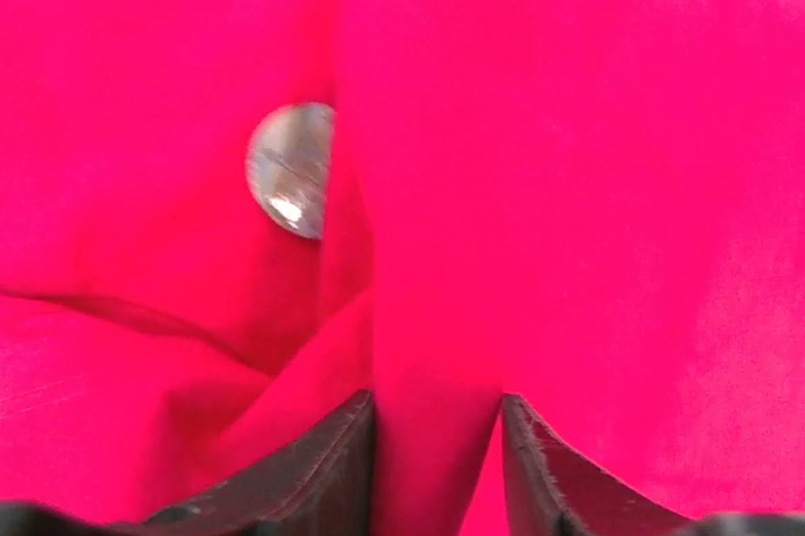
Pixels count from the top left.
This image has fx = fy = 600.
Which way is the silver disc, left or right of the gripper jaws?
left
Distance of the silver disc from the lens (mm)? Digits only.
194
